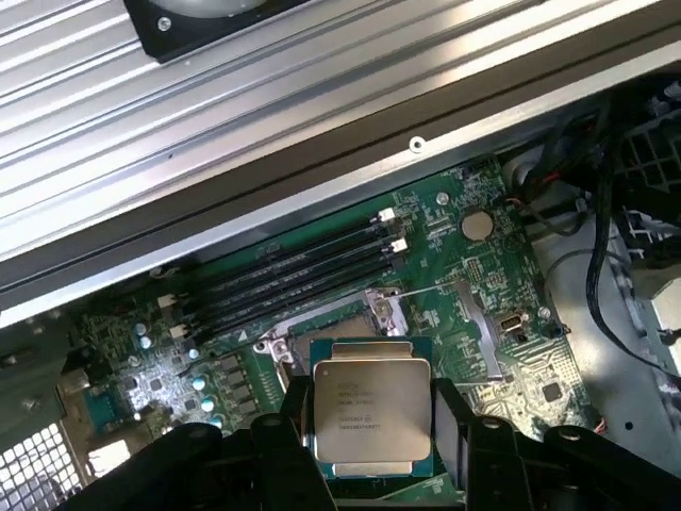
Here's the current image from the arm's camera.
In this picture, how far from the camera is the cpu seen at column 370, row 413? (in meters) 0.136 m
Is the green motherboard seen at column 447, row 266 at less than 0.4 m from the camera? yep
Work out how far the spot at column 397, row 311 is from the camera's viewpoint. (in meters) 0.266 m
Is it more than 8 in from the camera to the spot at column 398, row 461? nope
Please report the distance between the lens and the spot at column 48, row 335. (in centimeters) 21.9 cm
